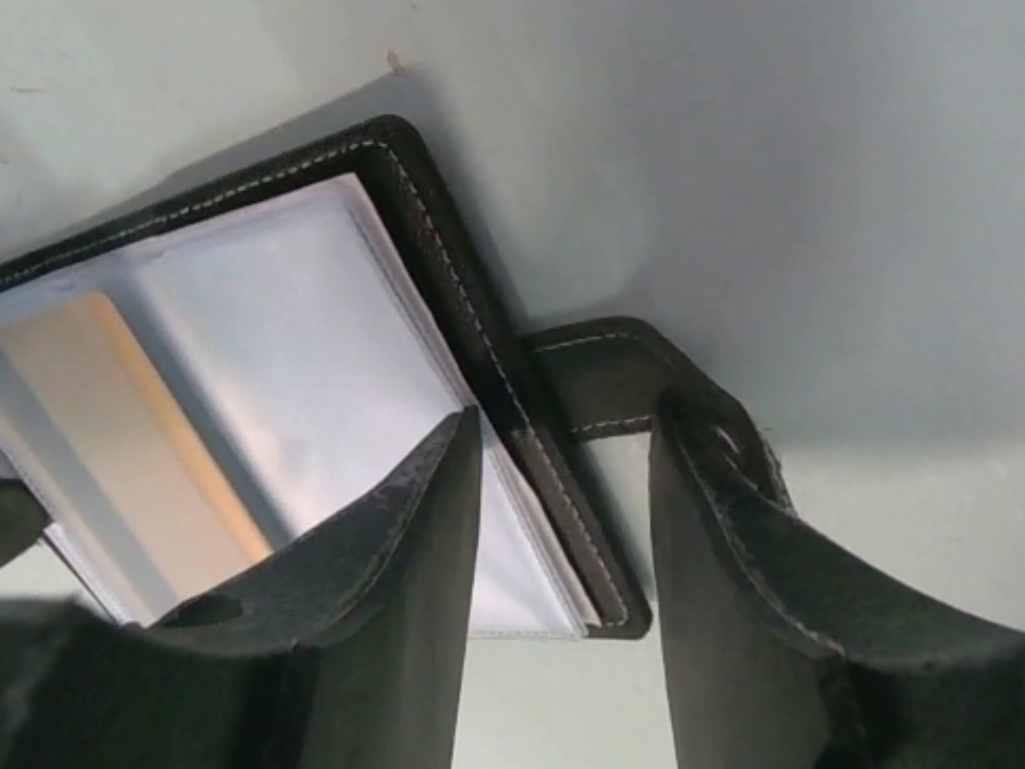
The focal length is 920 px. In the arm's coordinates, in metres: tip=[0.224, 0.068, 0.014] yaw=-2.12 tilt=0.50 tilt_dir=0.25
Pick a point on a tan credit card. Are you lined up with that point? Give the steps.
Tan credit card: at (123, 405)
Spot straight below the gripper: (570, 423)
Gap right in the image ≈ -0.094 m
Gap up in the image ≈ -0.017 m
Image right, in the arm's axes = (cos(yaw), sin(yaw)) = (cos(-2.12), sin(-2.12)) = (-0.522, -0.853)
Image up, in the arm's axes = (-sin(yaw), cos(yaw)) = (0.853, -0.522)
Move = gap right × image right + gap up × image up = -0.094 × (-0.522, -0.853) + (-0.017) × (0.853, -0.522) = (0.035, 0.089) m
Goal = tip + move = (0.224, 0.068) + (0.035, 0.089) = (0.259, 0.157) m
Distance to move = √(0.035² + 0.089²) = 0.096 m
Lined up (within 0.02 m)? 0.096 ≥ 0.02, so no
